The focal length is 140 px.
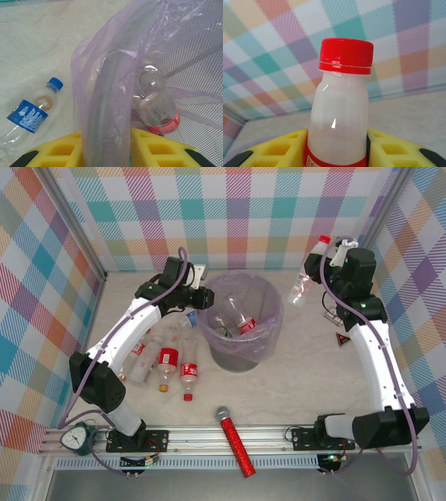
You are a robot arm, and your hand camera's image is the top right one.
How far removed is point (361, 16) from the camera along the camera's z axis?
0.39 metres

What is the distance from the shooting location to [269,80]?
0.61m

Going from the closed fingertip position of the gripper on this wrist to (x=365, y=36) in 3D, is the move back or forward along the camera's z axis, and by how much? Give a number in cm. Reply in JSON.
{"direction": "forward", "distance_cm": 33.4}

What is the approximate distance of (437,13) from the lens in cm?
36.2

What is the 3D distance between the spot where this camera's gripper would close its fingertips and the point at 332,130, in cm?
2.8

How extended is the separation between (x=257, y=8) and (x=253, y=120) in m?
0.69

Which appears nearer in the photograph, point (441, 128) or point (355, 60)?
point (355, 60)

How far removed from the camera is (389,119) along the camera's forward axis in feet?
1.63

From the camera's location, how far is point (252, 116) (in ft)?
2.82

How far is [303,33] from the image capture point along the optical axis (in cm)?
43.8

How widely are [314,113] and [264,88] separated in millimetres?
660

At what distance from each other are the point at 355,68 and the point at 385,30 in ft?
1.31

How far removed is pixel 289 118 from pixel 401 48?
0.61 m

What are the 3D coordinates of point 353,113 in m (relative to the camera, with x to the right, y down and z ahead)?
(0.010, 0.015, 0.069)

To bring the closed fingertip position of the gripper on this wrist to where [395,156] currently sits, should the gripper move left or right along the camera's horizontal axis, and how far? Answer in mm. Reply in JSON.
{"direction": "right", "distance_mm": 25}

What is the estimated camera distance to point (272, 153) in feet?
0.23

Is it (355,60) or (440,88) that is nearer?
(355,60)

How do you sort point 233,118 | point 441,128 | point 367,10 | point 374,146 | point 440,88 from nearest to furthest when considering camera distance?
point 374,146 < point 367,10 < point 441,128 < point 440,88 < point 233,118

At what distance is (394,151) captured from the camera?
0.232 feet

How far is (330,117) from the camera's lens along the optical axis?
6.9 cm

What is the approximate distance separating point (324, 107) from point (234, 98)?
2.823 ft

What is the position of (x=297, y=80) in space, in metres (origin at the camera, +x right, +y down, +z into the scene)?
(-0.152, -0.016, 0.591)

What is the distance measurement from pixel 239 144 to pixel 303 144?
0.86m

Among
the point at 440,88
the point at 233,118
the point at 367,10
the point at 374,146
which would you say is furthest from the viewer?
the point at 233,118

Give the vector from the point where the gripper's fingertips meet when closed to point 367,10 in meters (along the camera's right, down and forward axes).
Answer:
(0.094, -0.238, 0.280)

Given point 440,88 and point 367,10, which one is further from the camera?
point 440,88

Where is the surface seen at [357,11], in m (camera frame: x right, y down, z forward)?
(0.069, -0.202, 0.378)
